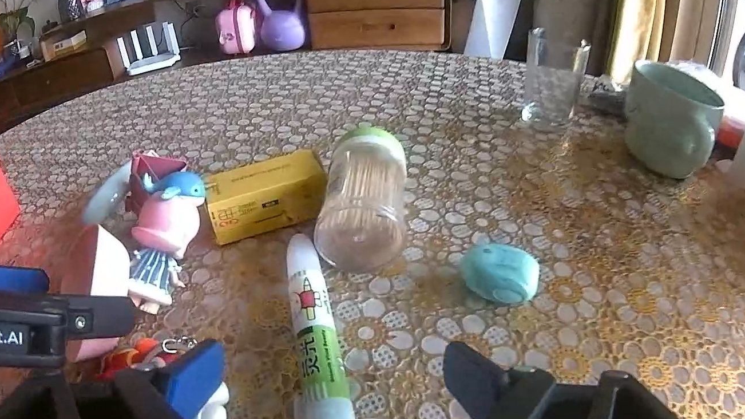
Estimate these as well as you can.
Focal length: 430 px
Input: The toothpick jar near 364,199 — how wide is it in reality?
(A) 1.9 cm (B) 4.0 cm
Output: B
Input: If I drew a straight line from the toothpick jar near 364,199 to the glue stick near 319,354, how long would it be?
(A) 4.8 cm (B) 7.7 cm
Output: B
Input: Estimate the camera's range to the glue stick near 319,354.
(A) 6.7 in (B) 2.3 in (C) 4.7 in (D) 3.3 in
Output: A
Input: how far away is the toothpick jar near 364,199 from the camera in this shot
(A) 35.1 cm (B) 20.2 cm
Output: B
